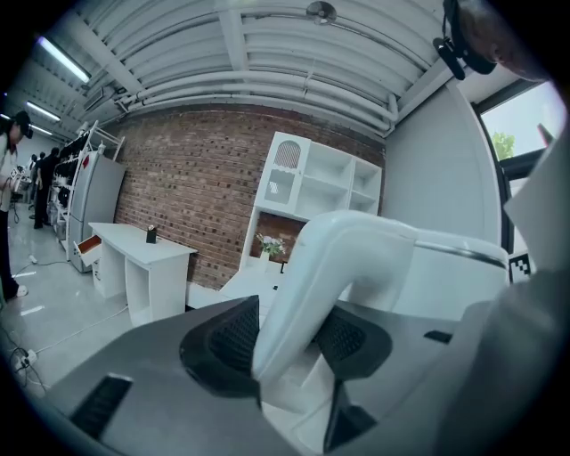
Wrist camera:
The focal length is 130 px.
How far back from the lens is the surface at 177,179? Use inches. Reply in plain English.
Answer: In this image, the depth of the surface at 177,179 is roughly 49.6in.
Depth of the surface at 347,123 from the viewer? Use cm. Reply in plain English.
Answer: The depth of the surface at 347,123 is 138.8cm.
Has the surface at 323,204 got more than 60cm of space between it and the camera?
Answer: yes
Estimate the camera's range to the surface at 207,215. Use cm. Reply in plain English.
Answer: From where the picture was taken, the surface at 207,215 is about 127.5cm away.
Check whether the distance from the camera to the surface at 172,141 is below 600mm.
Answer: no
